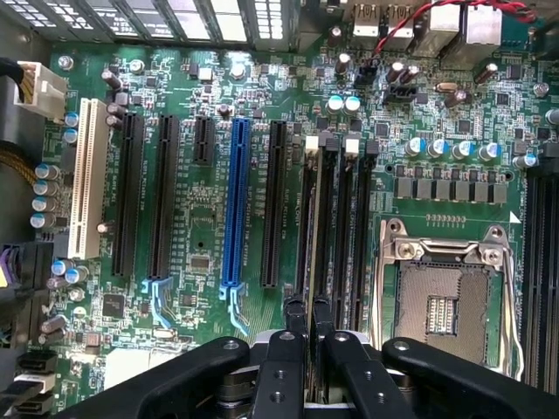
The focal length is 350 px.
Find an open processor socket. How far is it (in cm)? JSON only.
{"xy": [440, 305], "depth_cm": 18.6}
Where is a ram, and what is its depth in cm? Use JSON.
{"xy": [317, 228], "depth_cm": 18.6}
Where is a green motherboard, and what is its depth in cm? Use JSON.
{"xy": [192, 228], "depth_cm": 19.3}
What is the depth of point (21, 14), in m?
0.174
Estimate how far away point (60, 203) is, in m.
0.194
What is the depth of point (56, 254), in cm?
19.0
